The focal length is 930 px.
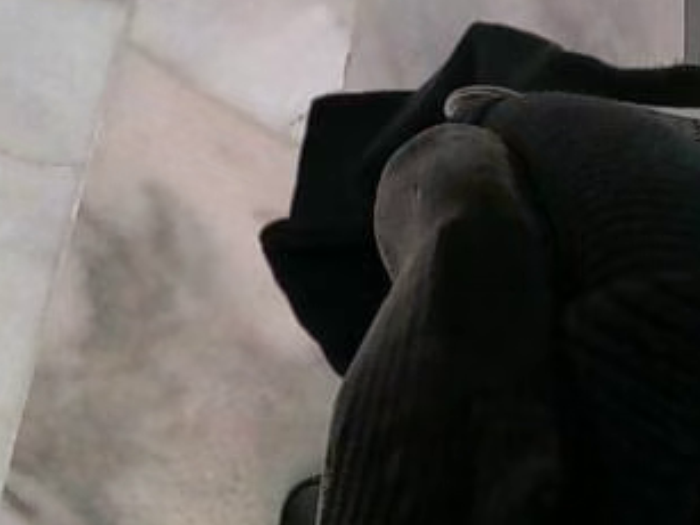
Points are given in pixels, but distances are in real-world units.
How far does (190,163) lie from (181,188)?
0.019 m

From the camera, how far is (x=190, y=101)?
68.3 cm

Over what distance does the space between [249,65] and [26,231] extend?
202mm

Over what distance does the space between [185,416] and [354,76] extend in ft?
0.891

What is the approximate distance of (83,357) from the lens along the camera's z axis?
676 millimetres

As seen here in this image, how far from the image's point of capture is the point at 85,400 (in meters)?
0.673

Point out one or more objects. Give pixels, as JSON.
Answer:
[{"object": "black garment", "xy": [696, 270]}]

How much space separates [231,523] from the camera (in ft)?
2.175

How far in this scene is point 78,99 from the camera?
68.9cm

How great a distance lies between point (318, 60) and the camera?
67.9cm

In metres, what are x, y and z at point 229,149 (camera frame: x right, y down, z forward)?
(-0.087, -0.083, 0.680)

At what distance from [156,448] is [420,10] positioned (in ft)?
1.207

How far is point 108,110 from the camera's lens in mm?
687

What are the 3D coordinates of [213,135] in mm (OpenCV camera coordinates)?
(-99, -93, 681)

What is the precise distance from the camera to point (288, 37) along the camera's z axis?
2.236ft
